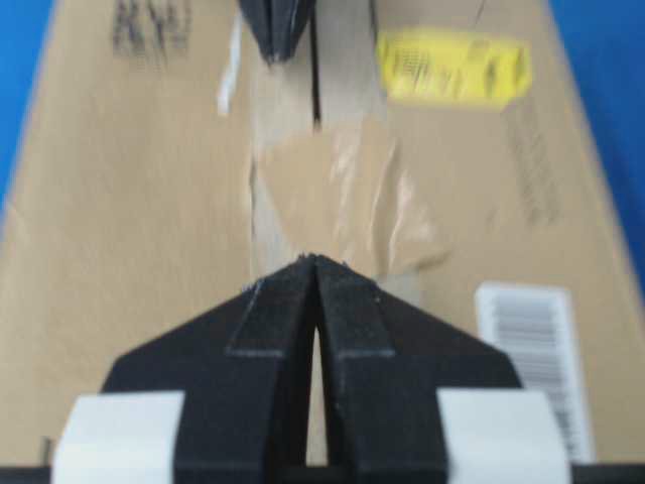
From the look of it, the yellow sticker seen at (430,66) is 25.5 cm from the camera.
The longest side of the yellow sticker seen at (430,66) is approximately 6.1 cm.
